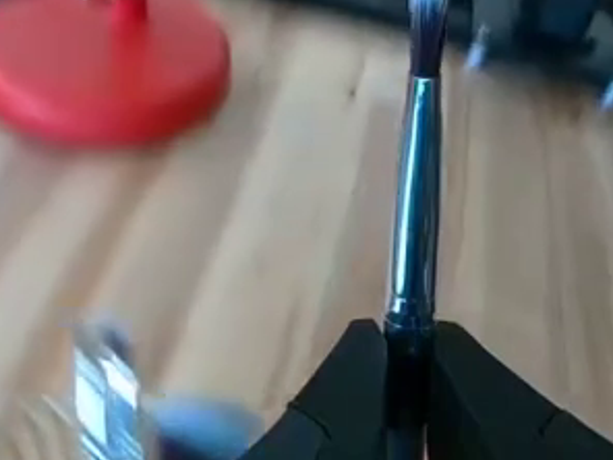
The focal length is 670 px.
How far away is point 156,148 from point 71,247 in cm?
8.3

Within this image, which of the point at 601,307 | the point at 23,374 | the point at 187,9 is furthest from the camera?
the point at 187,9

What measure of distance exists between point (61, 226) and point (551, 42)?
0.366 m

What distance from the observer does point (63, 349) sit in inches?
11.30

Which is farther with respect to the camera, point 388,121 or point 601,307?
point 388,121

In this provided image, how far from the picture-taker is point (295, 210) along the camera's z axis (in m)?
0.363

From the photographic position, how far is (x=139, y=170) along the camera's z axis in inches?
14.43

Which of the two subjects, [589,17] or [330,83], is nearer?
[330,83]

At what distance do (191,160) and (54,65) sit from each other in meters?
0.089

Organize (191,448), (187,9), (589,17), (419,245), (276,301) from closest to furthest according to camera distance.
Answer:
1. (419,245)
2. (191,448)
3. (276,301)
4. (187,9)
5. (589,17)

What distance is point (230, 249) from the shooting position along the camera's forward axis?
33.7cm

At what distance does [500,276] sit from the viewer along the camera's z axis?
1.143ft

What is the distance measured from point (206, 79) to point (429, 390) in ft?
1.074

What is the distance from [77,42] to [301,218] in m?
0.165

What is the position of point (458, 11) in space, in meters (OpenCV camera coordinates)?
(0.116, -0.165, 0.503)

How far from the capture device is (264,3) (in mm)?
508

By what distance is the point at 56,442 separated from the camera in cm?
25.9

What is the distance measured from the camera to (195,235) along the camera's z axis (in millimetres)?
340

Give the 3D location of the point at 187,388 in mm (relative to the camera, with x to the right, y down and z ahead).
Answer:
(-49, 66, 282)

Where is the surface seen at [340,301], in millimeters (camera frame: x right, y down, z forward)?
(17, 35, 324)

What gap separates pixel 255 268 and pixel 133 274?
0.188ft

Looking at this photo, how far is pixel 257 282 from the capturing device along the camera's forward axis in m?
0.325
